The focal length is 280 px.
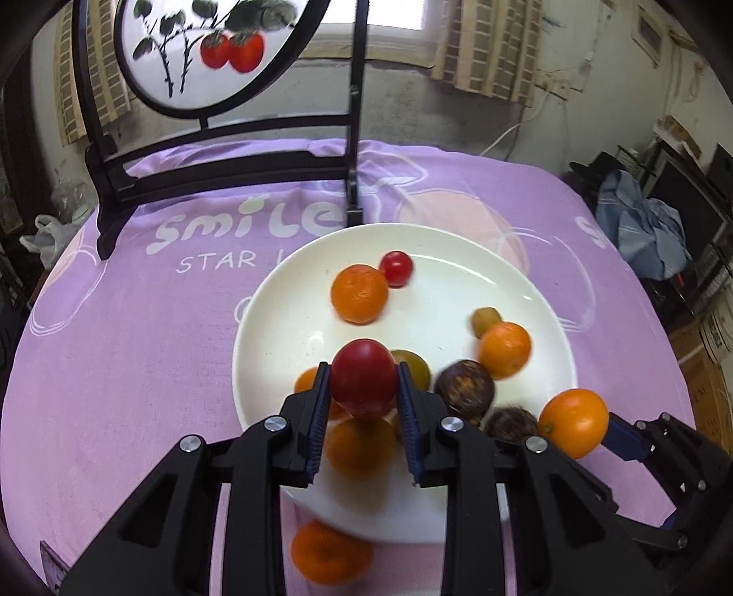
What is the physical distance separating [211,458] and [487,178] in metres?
0.46

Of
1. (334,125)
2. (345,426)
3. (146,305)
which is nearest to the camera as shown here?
(345,426)

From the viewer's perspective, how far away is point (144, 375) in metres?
0.18

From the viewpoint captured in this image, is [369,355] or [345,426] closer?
[369,355]

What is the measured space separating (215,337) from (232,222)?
5.73 inches

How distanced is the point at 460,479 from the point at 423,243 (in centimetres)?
23.1

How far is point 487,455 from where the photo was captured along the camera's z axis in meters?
0.06

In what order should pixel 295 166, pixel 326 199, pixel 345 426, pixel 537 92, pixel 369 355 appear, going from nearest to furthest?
pixel 369 355, pixel 345 426, pixel 295 166, pixel 326 199, pixel 537 92

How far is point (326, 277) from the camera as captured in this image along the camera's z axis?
237 mm

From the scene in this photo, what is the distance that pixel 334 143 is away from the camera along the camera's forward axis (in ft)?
1.36

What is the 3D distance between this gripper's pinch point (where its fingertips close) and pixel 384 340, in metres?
0.09

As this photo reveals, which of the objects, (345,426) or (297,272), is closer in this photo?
(345,426)

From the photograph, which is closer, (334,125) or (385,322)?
(385,322)

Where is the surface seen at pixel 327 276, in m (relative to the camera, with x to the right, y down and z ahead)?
(-0.029, -0.022, 0.238)

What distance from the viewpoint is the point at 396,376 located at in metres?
0.11

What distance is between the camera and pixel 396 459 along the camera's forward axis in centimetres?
15.8

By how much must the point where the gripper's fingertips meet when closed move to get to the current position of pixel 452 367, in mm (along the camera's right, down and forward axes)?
(61, 9, 48)

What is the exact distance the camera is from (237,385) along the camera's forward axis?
15.3 cm

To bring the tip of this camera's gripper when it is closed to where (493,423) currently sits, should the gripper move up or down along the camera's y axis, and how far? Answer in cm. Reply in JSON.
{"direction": "down", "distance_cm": 4.5}

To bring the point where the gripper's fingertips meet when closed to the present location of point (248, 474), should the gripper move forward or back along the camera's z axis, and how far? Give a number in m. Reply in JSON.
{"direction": "back", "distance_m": 0.075}

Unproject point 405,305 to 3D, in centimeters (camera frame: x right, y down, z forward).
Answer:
(3.6, 0.3, 23.7)

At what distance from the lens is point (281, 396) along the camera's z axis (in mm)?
177

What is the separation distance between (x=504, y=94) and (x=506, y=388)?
0.83 metres

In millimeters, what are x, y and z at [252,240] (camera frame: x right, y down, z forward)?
(-112, -63, 268)

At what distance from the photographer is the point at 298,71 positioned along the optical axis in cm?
63.3

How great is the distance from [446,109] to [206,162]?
83.9 cm

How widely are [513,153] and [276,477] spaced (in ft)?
3.87
